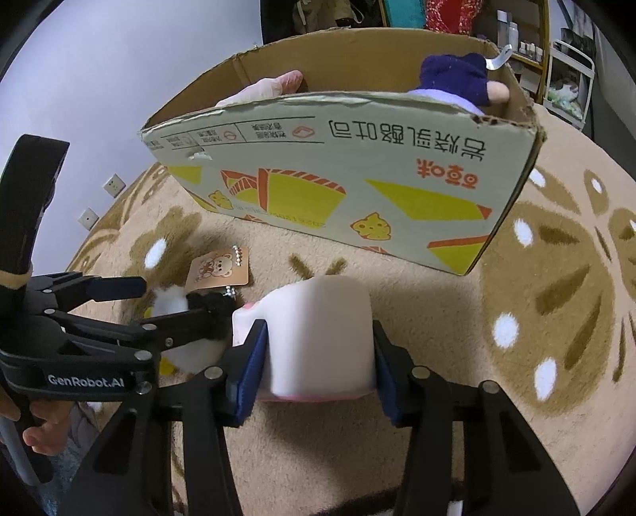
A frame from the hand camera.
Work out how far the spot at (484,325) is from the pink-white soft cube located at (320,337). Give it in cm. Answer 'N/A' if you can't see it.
Approx. 10.4 centimeters
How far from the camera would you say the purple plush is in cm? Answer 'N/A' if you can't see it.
Approx. 8.0 centimeters
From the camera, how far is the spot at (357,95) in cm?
Approx. 6.4 centimeters
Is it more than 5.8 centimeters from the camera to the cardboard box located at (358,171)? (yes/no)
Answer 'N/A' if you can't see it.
Yes
